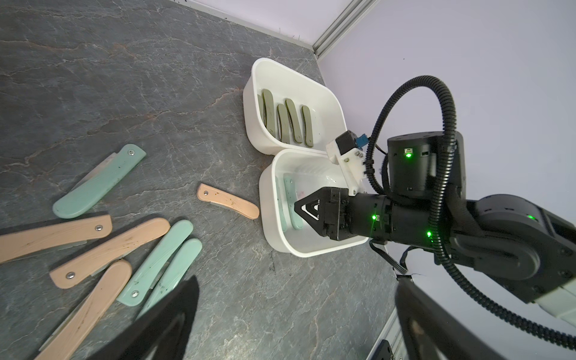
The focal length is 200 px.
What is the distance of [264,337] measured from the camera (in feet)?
0.956

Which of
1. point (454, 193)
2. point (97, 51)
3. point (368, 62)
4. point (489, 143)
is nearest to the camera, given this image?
point (454, 193)

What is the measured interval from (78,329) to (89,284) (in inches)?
1.38

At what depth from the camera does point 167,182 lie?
0.885 ft

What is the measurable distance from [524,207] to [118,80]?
17.68 inches

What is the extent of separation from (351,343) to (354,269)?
0.128 metres

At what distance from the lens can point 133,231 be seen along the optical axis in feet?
0.741

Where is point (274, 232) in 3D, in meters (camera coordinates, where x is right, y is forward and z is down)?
(-0.024, 0.298, 0.075)

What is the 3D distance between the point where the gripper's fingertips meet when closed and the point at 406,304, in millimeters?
50

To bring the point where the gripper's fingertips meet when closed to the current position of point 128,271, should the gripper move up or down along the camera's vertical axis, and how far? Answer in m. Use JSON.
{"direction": "down", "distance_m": 0.043}

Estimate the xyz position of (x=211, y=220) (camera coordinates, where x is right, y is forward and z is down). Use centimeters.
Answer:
(-11.3, 29.1, 5.8)

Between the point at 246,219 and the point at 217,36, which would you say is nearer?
the point at 246,219

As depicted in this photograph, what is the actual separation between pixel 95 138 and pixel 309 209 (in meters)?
0.270

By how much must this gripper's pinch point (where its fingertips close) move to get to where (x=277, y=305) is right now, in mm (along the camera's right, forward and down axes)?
(-20, 223, 138)

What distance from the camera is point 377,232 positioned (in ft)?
0.746

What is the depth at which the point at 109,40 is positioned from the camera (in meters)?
0.274

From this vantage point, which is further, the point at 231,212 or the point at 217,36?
the point at 217,36

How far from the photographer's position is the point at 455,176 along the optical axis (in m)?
0.177

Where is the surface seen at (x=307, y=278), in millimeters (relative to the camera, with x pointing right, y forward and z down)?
(32, 370, 173)

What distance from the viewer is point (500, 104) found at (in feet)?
1.373

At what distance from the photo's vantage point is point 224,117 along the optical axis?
13.95 inches

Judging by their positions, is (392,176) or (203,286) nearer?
(392,176)

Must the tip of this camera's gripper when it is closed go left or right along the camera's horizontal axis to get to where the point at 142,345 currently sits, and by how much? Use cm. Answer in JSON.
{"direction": "left", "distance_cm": 4.6}

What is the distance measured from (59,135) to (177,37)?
8.84 inches

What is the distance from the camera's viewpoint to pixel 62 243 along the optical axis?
19.2 centimetres

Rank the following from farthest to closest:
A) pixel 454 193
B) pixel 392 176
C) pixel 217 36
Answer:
pixel 217 36, pixel 392 176, pixel 454 193

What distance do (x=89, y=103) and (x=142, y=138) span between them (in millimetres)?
62
